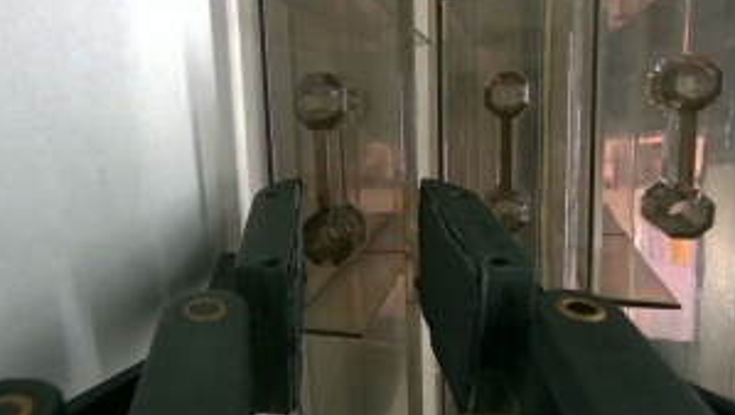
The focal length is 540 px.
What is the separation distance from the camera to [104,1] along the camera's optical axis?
0.073 metres

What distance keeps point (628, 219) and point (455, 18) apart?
0.167 ft

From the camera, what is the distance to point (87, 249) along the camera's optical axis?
7.2cm

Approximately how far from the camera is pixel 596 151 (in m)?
0.120

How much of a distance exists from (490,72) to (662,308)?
55 millimetres

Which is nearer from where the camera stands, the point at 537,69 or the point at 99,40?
the point at 99,40

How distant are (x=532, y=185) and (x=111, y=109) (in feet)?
0.263

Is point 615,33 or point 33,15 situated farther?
point 615,33

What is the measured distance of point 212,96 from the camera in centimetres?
9.5

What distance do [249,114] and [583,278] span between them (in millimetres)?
72

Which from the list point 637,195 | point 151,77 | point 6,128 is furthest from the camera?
point 637,195

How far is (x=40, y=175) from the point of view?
64 millimetres

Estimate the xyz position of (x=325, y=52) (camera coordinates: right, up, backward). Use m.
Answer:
(-0.008, 0.030, -0.101)

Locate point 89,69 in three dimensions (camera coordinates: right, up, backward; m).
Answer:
(-0.039, 0.019, -0.071)

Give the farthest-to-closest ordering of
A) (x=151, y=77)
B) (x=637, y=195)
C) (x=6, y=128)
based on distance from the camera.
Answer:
(x=637, y=195)
(x=151, y=77)
(x=6, y=128)

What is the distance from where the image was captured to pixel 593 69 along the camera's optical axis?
0.382 ft

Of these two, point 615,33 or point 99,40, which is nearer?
point 99,40

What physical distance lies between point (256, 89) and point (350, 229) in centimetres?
3.2

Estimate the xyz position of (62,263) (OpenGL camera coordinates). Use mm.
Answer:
(-41, -8, -68)

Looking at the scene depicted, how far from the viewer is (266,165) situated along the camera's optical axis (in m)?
0.103

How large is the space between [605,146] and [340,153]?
0.192ft

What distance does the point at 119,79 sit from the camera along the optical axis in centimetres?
7.7

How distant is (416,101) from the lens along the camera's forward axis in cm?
10.3
